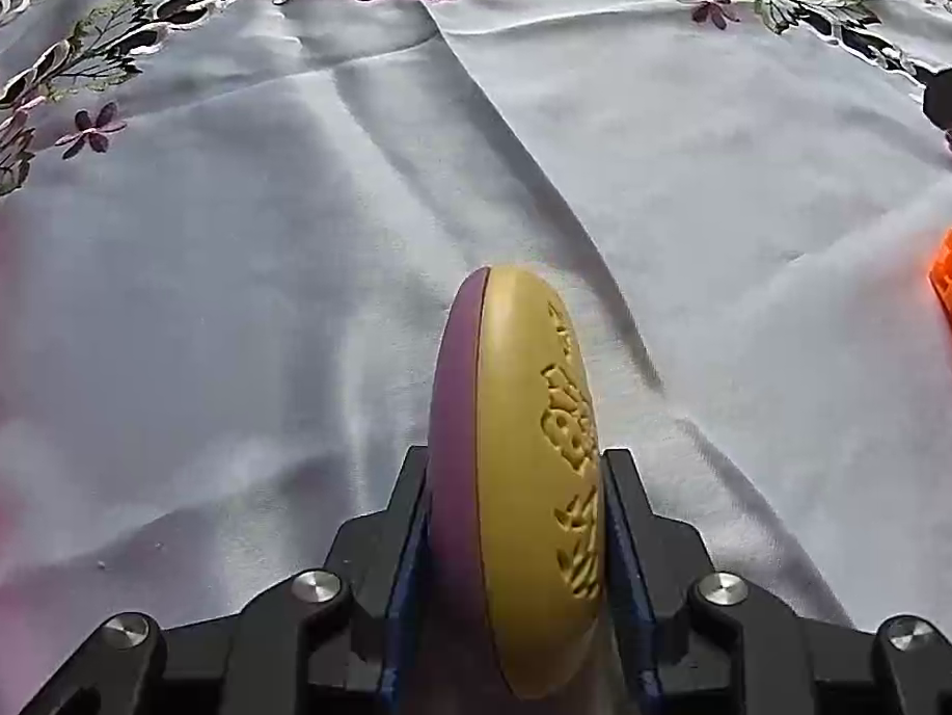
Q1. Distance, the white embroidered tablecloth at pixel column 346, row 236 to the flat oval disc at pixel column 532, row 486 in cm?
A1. 10.2

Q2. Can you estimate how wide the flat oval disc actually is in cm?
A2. 2.8

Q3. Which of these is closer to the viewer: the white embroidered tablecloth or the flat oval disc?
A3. flat oval disc

